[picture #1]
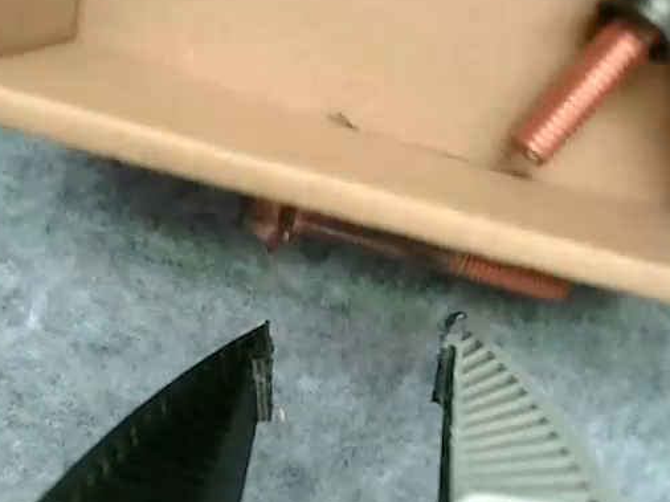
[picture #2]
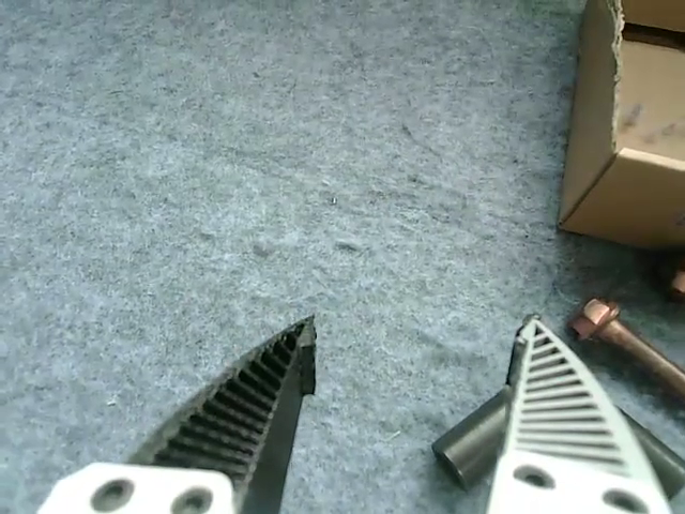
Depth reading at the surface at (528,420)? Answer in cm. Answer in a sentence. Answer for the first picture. I'd estimate 9.4 centimetres.
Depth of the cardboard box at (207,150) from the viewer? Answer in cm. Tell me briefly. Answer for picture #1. Estimated at 7.5 centimetres.
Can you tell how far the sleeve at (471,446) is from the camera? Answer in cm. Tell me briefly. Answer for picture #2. Roughly 15.5 centimetres from the viewpoint.
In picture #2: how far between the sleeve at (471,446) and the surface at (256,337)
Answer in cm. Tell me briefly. 8.7 centimetres or so.
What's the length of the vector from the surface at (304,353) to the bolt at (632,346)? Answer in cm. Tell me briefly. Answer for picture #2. Close to 12.5 centimetres.
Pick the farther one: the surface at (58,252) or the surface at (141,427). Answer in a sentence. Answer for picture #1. I'd go with the surface at (58,252).
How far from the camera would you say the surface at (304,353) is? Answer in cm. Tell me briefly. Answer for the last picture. Estimated at 12.0 centimetres.
